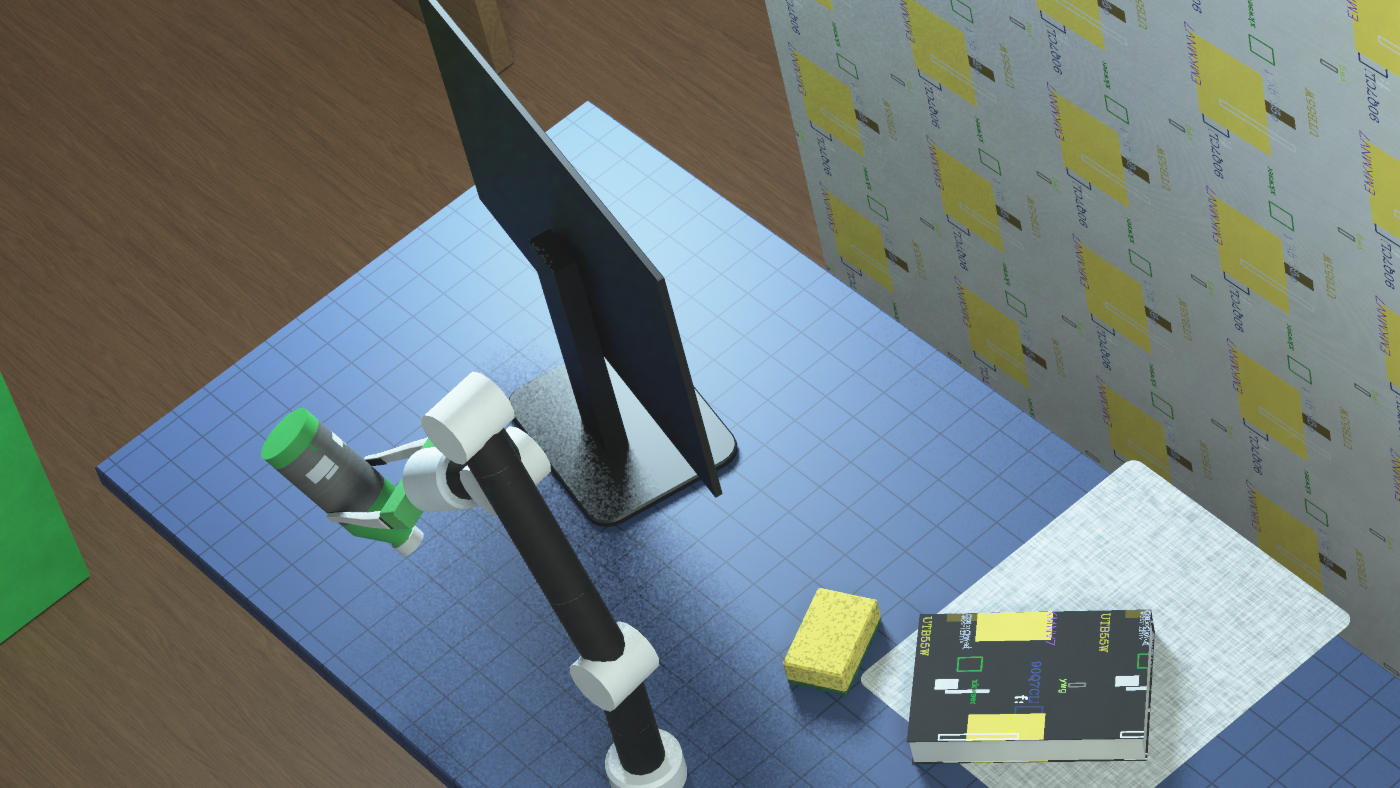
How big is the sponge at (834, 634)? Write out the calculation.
Physical span ~ 10.1 cm
Opposite edges: (811, 687), (853, 595)
Apparent span = sqrt((853 - 811)**2 + (687 - 595)**2) = 101 px
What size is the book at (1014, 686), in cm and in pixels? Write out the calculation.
Physical span ~ 22.5 cm
Opposite edges: (912, 688), (1151, 685)
Apparent span = sqrt((1151 - 912)**2 + (688 - 685)**2) = 239 px
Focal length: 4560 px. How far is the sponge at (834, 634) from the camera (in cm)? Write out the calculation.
Depth = focal length * physical span / apparent span = 4560 * 10.1 / 101 = 456.0 cm
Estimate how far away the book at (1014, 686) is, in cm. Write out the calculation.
Depth = focal length * physical span / apparent span = 4560 * 22.5 / 239 = 429.3 cm
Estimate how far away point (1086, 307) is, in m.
4.900
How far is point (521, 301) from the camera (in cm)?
475.1
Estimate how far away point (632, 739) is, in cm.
423.0
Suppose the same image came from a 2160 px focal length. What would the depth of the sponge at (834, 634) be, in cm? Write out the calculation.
Depth = focal length * physical span / apparent span = 2160 * 10.1 / 101 = 216.0 cm
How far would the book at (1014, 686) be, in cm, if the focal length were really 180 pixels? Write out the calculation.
Depth = focal length * physical span / apparent span = 180 * 22.5 / 239 = 16.9 cm
